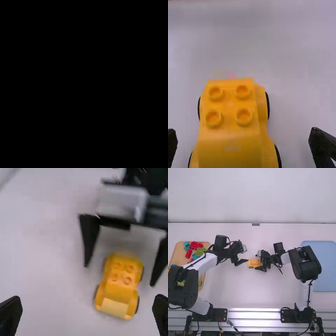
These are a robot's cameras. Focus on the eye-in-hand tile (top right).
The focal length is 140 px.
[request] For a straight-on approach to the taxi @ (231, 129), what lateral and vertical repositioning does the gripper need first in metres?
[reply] left 0.006 / up 0.017
